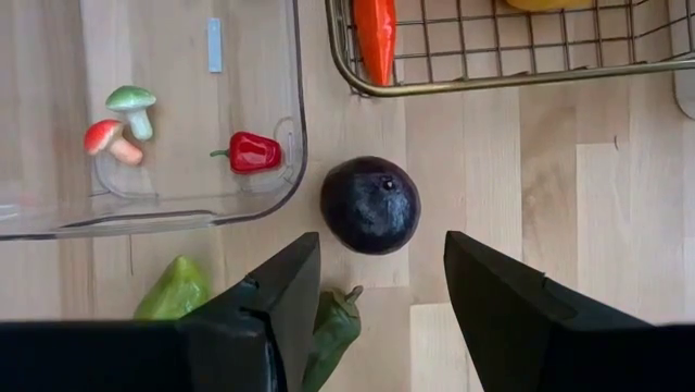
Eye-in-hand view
- Tell me how much farther the gripper must advance to line up with the round dark purple eggplant at (371, 204).
- About 10.9 cm.
